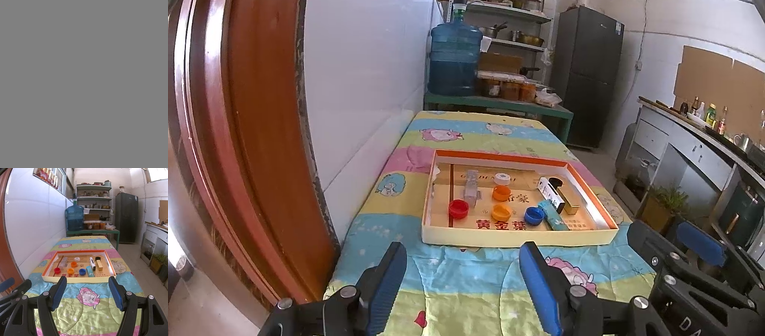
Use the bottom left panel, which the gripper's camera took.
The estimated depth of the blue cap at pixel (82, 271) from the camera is 35 centimetres.
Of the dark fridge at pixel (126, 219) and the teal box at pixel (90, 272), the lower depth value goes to the teal box.
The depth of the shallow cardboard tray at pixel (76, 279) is 28 centimetres.
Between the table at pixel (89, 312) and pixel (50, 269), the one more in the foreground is the table at pixel (89, 312).
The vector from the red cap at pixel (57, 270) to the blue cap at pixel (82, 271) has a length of 12 centimetres.
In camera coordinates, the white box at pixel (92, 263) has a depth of 36 centimetres.
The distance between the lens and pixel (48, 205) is 53 centimetres.
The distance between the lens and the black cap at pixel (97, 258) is 44 centimetres.
